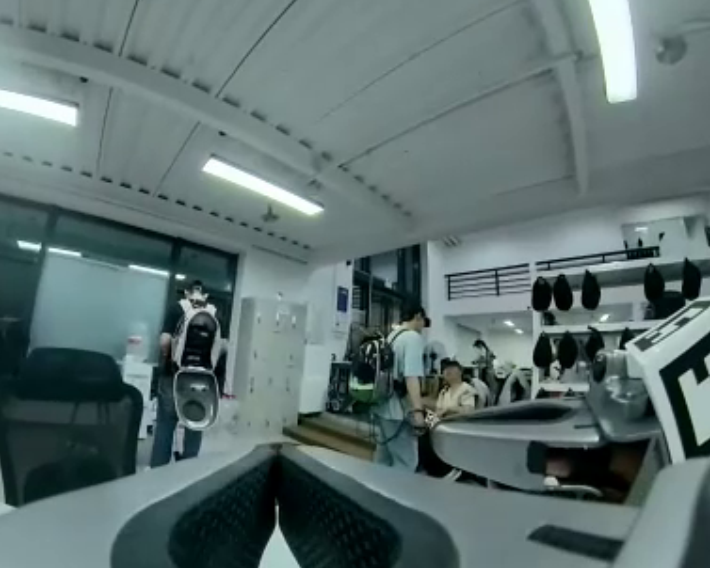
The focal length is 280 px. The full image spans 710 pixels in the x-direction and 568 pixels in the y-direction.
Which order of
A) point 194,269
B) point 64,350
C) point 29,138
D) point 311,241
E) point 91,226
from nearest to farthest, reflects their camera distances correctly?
point 64,350
point 29,138
point 91,226
point 194,269
point 311,241

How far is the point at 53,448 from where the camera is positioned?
449mm

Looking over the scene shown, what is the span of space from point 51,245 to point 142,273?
1184 mm

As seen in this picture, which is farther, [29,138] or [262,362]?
[262,362]

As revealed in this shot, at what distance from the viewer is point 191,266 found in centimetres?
349.1

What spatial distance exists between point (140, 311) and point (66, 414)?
2.925m

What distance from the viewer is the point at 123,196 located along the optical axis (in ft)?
8.298

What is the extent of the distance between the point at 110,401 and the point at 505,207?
358.6cm

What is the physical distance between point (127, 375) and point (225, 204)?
91.31 inches

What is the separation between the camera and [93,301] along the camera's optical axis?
94.45 inches

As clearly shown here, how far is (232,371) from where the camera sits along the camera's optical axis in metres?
3.451

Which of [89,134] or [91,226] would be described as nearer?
[89,134]

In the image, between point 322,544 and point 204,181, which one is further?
point 204,181

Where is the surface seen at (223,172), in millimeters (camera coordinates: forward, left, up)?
(2003, 988, 909)

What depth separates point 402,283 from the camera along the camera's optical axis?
526.9cm

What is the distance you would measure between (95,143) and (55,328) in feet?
6.851

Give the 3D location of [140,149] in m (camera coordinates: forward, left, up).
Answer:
(2.050, 1.913, 1.339)

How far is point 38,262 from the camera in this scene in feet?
6.342

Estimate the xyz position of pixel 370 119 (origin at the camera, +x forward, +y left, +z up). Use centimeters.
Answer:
(208.9, -16.2, 125.4)

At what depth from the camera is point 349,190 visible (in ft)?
8.926

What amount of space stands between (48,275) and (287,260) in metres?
3.335

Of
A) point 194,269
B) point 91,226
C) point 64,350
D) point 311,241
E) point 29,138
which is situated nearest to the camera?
point 64,350

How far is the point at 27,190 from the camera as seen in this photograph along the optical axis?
175.0cm
